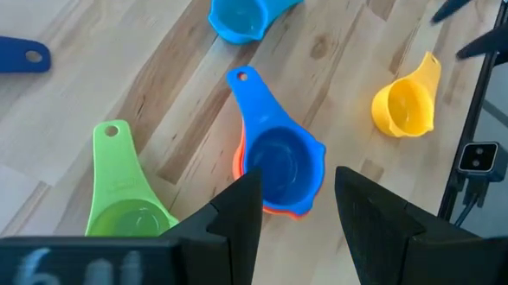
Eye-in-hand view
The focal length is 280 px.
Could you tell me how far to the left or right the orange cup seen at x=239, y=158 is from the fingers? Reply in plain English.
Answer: For the orange cup seen at x=239, y=158: 4.4 cm left.
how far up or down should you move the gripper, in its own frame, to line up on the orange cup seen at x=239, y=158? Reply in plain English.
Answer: In the gripper's frame, the vertical correction needed to align with the orange cup seen at x=239, y=158 is 5.2 cm down.
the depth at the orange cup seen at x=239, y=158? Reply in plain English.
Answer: The camera is 24.9 cm from the orange cup seen at x=239, y=158.
